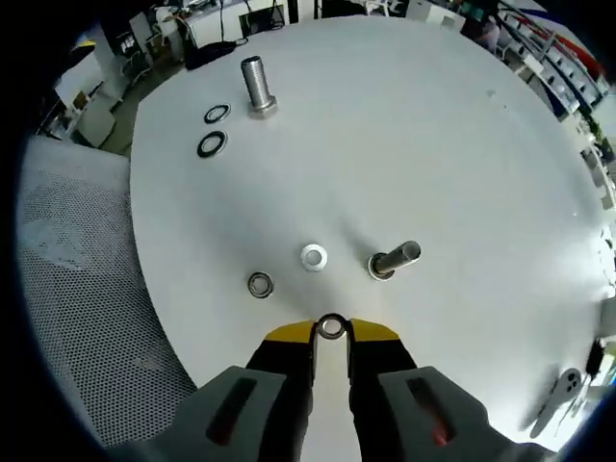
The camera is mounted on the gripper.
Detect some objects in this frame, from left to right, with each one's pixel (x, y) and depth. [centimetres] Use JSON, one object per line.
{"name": "black rubber washer", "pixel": [220, 135], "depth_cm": 17.5}
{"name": "silver metal bolt", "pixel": [263, 103], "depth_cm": 16.6}
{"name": "silver metal washer", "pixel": [314, 257], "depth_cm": 14.0}
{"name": "silver metal bolt", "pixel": [381, 267], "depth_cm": 11.9}

